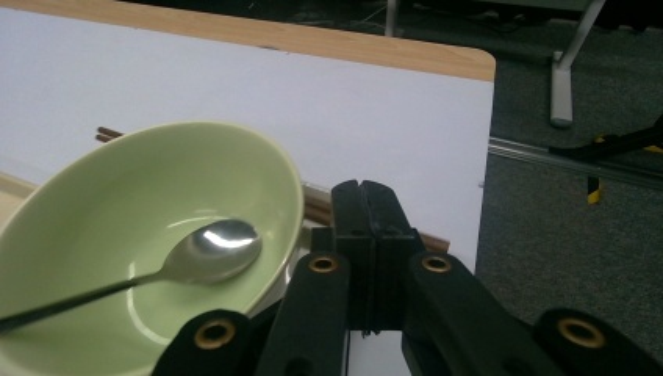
Calculate the distance from the bowl seen at [135, 191] to the spot at [116, 118].
Options: 0.302 m | 0.597 m | 1.182 m | 0.152 m
0.152 m
For this image, determine the depth of the bowl seen at [135, 191].
Options: 0.178 m | 0.369 m
0.178 m
Find which of the spot at [116, 118] and the spot at [341, 284] lies farther from the camera.
Options: the spot at [341, 284] | the spot at [116, 118]
the spot at [116, 118]
For this image, determine the depth of the spot at [504, 177].
Options: 1.093 m | 0.711 m | 1.682 m | 0.462 m
1.093 m
